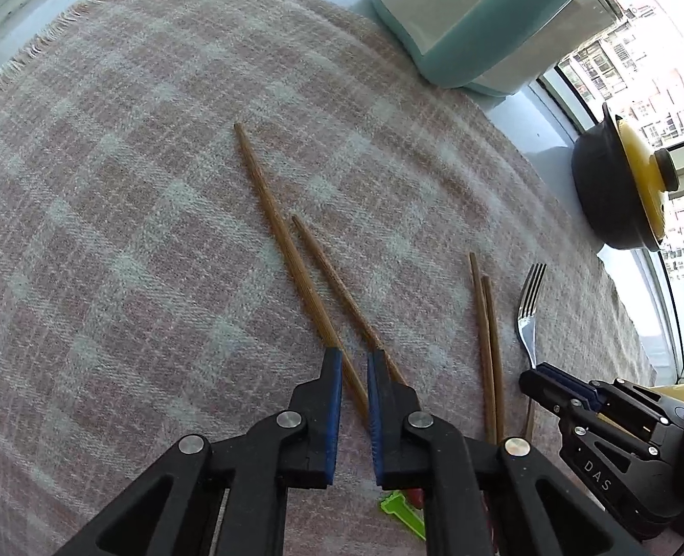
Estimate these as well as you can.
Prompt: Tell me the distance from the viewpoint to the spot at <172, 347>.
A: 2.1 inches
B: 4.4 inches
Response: B

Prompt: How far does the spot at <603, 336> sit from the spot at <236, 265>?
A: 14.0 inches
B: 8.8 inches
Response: A

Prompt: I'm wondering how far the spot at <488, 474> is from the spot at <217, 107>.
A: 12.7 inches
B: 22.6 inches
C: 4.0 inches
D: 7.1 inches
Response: D

